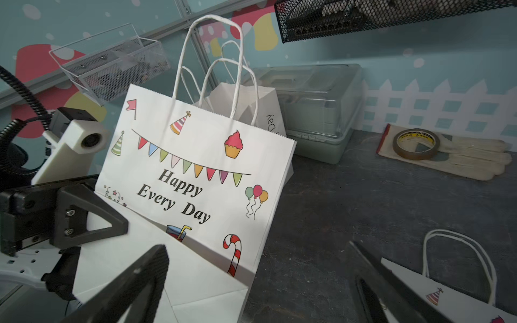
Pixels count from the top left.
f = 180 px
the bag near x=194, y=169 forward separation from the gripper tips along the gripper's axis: 11 centimetres
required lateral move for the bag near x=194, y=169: Left
